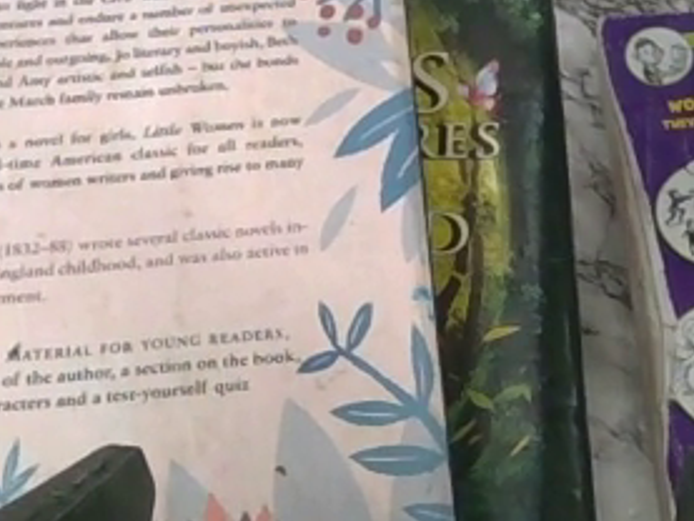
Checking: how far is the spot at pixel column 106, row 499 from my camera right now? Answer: 13.0 centimetres
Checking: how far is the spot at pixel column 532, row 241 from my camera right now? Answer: 24.9 centimetres
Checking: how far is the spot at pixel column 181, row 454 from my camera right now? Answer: 18.9 centimetres
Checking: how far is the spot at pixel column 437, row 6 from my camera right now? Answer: 27.8 centimetres
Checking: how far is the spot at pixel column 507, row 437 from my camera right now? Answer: 23.1 centimetres
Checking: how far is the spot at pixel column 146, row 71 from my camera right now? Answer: 22.1 centimetres
